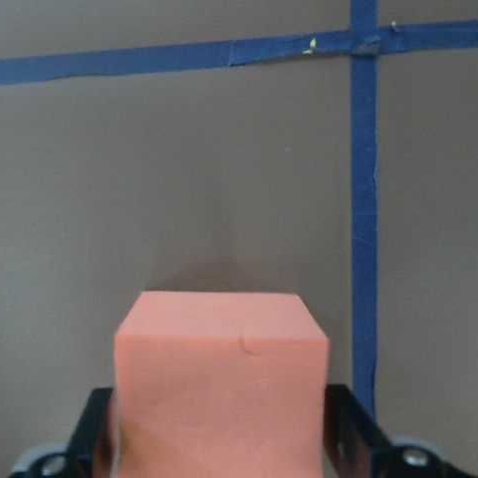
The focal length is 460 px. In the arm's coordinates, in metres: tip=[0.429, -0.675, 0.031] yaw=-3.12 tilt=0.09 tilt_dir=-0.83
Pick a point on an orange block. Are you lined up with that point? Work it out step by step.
Orange block: at (221, 389)
Going straight down, the gripper lands at: (217, 406)
Error right in the image ≈ 0.001 m
Error up in the image ≈ 0.017 m
Image right, in the arm's axes = (cos(yaw), sin(yaw)) = (cos(-3.12), sin(-3.12)) = (-1.000, -0.022)
Image up, in the arm's axes = (-sin(yaw), cos(yaw)) = (0.022, -1.000)
Move = error right * image right + error up * image up = 0.001 * (-1.000, -0.022) + 0.017 * (0.022, -1.000) = (-0.001, -0.017) m
Goal = tip + move = (0.429, -0.675) + (-0.001, -0.017) = (0.428, -0.692) m
Length of the move = sqrt((-0.001)^2 + (-0.017)^2) = 0.017 m
Lined up (within 0.02 m)? 0.017 < 0.02, so yes
